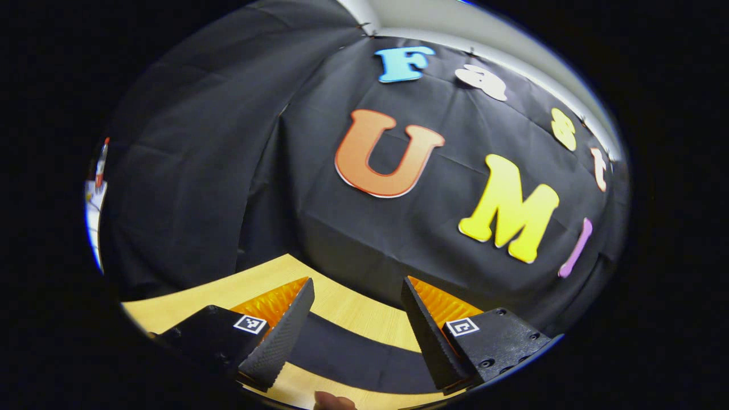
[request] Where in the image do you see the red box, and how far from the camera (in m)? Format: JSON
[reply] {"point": null, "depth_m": null}
[request] Measure the surface at (380, 141) to the surface at (435, 155), straight line. Report lengths in m. Format: JSON
[reply] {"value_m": 0.167}
[request] Locate the pale wooden bench and estimate the distance from the camera (m). Format: JSON
[reply] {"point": [347, 304], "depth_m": 0.445}
